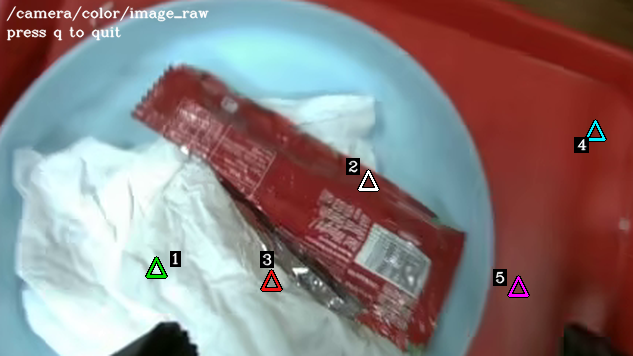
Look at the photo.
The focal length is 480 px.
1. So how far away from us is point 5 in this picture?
22.8cm
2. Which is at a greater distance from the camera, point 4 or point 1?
point 4
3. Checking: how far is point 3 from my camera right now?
18.2cm
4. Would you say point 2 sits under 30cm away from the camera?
yes
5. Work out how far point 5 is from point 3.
12.7cm
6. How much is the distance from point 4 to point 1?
21.9cm
